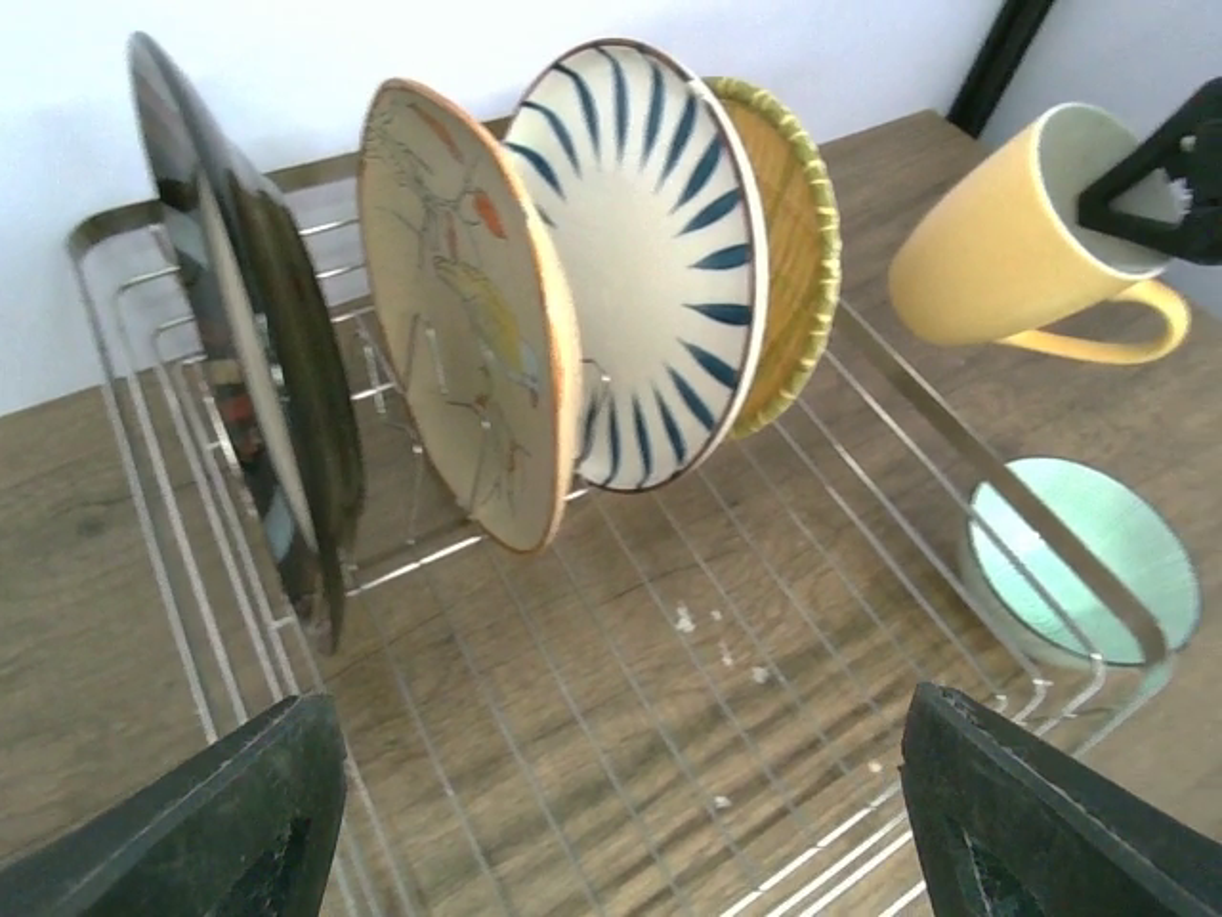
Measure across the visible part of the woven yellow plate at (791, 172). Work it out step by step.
Physical size ≈ 13.6 cm
Opposite edges: (769, 92), (791, 402)
Size in the image = √((791 - 769)² + (402 - 92)²) = 311 px
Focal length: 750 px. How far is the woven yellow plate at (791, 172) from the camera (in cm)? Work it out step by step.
Depth = focal length · physical size / size in the image = 750 · 13.6 / 311 = 32.8 cm
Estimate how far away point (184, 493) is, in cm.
39.0
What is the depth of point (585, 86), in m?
0.338
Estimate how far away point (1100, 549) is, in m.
0.396
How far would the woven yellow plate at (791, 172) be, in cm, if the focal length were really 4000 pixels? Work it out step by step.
Depth = focal length · physical size / size in the image = 4000 · 13.6 / 311 = 174.9 cm
